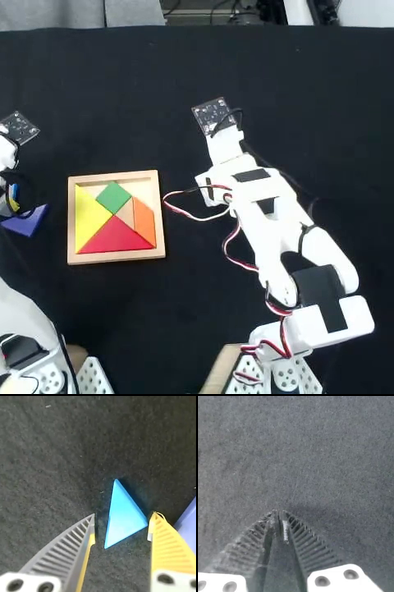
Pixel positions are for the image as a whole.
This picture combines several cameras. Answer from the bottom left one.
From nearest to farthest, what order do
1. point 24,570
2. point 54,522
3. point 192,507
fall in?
1. point 24,570
2. point 192,507
3. point 54,522

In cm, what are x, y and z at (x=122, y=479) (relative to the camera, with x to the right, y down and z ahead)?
(1.4, -0.8, 10.8)

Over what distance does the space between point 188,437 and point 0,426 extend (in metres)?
0.108

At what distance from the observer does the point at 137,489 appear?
10.8cm

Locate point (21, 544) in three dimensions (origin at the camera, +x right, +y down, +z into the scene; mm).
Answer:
(-57, 38, 143)

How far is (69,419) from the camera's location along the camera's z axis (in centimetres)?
10.5

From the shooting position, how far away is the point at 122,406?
0.095 meters

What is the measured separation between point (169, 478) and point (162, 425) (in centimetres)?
2.8

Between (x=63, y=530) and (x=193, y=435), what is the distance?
0.318ft

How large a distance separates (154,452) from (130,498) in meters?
0.029

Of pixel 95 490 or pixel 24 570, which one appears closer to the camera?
pixel 24 570

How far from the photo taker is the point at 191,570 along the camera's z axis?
0.254 ft

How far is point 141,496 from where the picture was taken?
108 millimetres

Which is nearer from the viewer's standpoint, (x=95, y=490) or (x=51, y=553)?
(x=51, y=553)

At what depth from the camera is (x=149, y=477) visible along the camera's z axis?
10.3cm

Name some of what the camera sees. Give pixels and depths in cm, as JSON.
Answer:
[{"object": "light blue wooden triangle", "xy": [123, 514], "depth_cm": 10.9}]

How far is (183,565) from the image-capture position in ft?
0.264

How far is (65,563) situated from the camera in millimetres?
86
